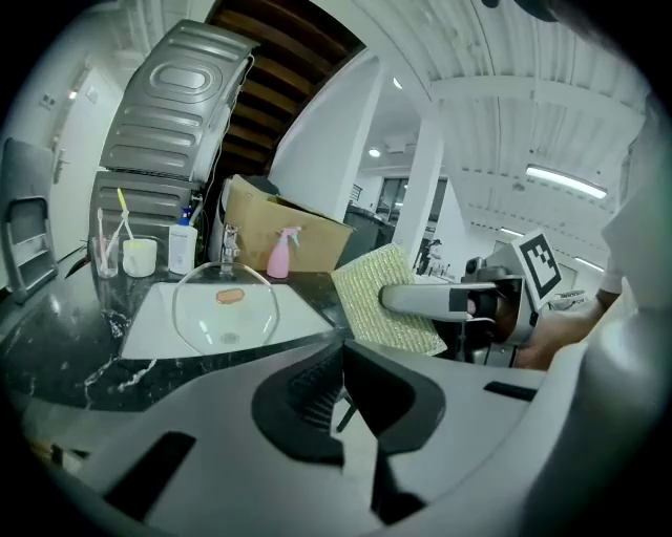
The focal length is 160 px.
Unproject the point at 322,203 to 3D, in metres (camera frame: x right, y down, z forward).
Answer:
(-0.111, -0.453, 1.123)

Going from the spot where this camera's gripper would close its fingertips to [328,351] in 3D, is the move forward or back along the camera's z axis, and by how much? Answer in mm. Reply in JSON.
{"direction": "back", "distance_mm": 22}

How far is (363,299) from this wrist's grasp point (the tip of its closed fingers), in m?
0.059

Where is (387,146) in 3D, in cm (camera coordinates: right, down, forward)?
(162.8, -388.9, 433.4)

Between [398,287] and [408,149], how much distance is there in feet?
19.582

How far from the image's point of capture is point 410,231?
1.497 metres

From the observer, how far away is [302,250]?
2.300 feet

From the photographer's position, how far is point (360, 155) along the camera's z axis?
3.242 feet

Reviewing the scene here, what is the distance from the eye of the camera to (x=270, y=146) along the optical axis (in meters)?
1.676

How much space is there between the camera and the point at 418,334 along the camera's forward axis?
5.40 inches

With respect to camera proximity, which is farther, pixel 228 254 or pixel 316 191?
pixel 316 191

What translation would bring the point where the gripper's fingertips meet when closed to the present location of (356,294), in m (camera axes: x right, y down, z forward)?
(0.012, -0.022, 0.059)

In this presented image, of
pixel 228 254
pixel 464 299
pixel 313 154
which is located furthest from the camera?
pixel 313 154

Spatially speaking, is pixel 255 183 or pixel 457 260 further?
pixel 457 260

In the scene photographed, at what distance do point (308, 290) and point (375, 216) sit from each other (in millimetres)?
1047

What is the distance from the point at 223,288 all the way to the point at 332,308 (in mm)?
350

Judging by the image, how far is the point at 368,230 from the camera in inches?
57.71

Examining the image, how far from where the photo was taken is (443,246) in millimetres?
4800

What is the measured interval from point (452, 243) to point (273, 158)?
5550mm

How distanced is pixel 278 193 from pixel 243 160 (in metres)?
1.175

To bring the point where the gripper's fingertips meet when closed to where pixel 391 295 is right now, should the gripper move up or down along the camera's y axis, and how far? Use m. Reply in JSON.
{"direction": "up", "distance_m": 0.026}

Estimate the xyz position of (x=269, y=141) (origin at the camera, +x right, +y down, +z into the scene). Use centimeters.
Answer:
(-88.3, -160.3, 163.9)

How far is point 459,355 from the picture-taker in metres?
0.124

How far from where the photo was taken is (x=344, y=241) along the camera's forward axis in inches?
33.01

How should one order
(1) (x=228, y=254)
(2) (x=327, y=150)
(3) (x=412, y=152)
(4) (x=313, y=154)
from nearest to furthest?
(1) (x=228, y=254), (2) (x=327, y=150), (4) (x=313, y=154), (3) (x=412, y=152)

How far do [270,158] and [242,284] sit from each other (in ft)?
7.278

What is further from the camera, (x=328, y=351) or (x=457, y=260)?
(x=457, y=260)
